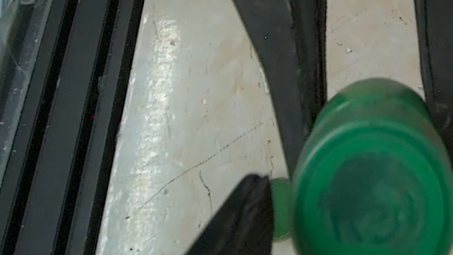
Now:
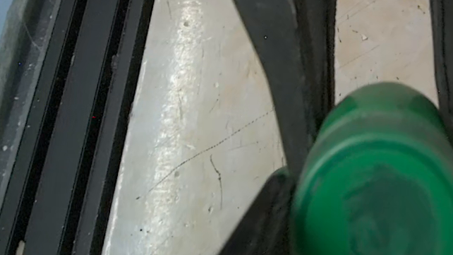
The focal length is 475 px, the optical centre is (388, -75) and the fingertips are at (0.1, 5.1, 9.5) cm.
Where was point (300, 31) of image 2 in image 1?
[296, 28]
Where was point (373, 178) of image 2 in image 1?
[365, 160]
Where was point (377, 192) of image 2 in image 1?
[369, 173]
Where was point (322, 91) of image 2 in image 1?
[316, 88]
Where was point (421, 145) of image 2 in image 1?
[410, 130]
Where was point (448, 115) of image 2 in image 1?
[433, 102]
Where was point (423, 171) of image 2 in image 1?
[412, 153]
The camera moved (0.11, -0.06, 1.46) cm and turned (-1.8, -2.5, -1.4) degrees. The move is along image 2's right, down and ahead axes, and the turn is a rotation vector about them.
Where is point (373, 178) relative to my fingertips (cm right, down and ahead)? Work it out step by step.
In image 1: (365, 160)
Lens distortion: small
Corrected for the turn = (365, 160) rotated by (1.8, 2.5, 1.4) degrees = (380, 141)
Parallax in y = 141 - 178 = -37 px
Pixels from centre = 141 - (-75) = 216 px
Depth = (focal length * move down - pixels from centre * move ahead) / parallax = (475 * (-0.06) - 216 * 1.46) / (-37) = (-28.5 - 315.36) / (-37) = -343.86 / (-37) = 9.3 cm
Right of the camera ≈ -0.3 cm
Down from the camera ≈ 4.6 cm
Offset = (right, down, depth) - fingertips = (-0.3, 4.6, 9.3) - (0.1, 5.1, 9.5) = (-0.4, -0.5, -0.2) cm
Between the fingers? yes
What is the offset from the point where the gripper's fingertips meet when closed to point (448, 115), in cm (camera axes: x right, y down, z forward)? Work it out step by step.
In image 1: (433, 102)
Lens distortion: small
Corrected for the turn = (433, 102) rotated by (1.8, 2.5, 1.4) degrees = (449, 87)
Parallax in y = 87 - 115 = -28 px
Pixels from centre = 87 - (-75) = 162 px
Depth = (focal length * move down - pixels from centre * move ahead) / parallax = (475 * (-0.06) - 162 * 1.46) / (-28) = (-28.5 - 236.52) / (-28) = -265.02 / (-28) = 9.5 cm
Right of the camera ≈ 1.2 cm
Down from the camera ≈ 3.5 cm
Offset = (right, down, depth) - fingertips = (1.2, 3.5, 9.5) - (0.1, 5.1, 9.5) = (1.1, -1.6, 0.0) cm
Between the fingers? maybe
